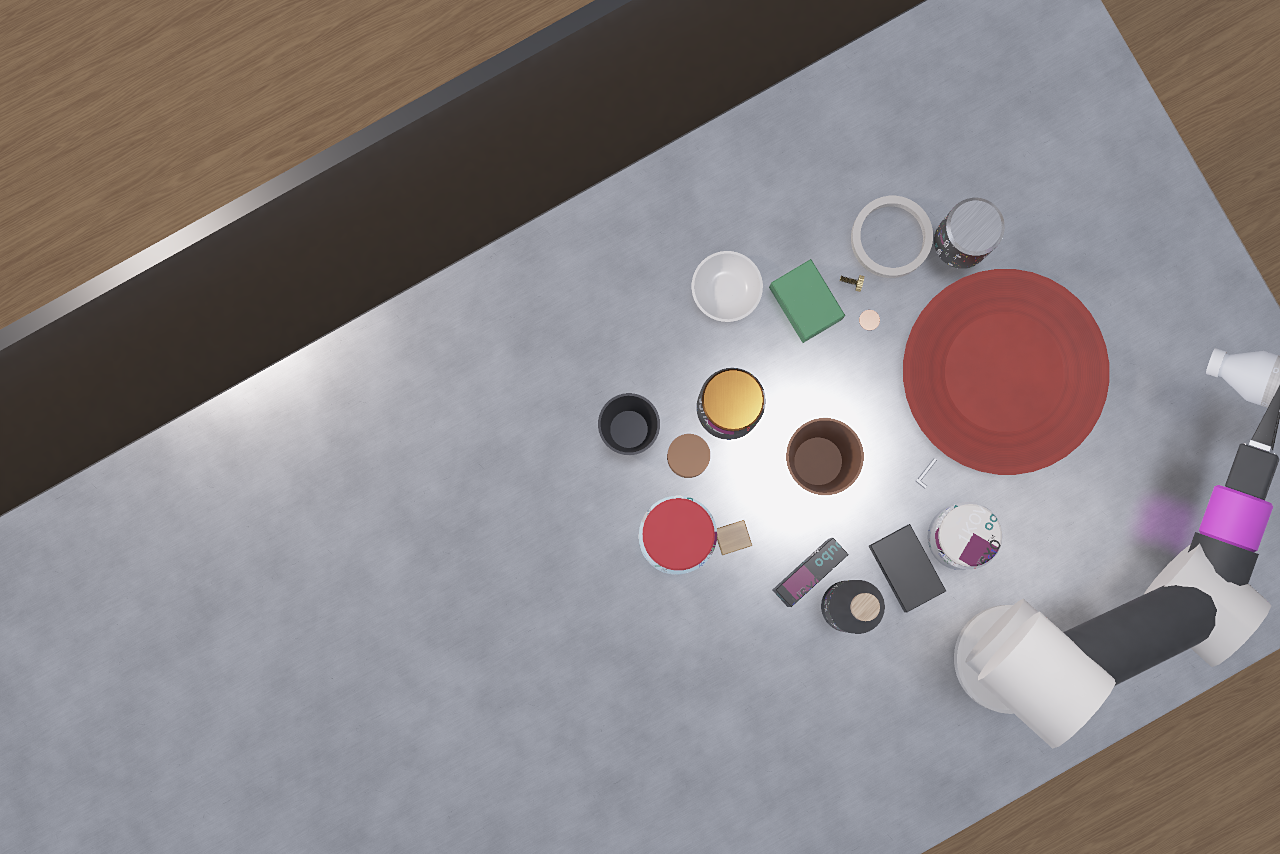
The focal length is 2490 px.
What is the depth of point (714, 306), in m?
2.92
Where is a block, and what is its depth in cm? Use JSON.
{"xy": [806, 301], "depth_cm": 287.4}
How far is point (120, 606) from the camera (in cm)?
289.5
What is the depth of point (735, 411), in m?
2.79
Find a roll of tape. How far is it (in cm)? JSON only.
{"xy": [910, 209], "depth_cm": 291.3}
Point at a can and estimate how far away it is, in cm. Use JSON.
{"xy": [969, 233], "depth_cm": 280.7}
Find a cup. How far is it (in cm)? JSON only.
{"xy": [825, 456], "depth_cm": 290.8}
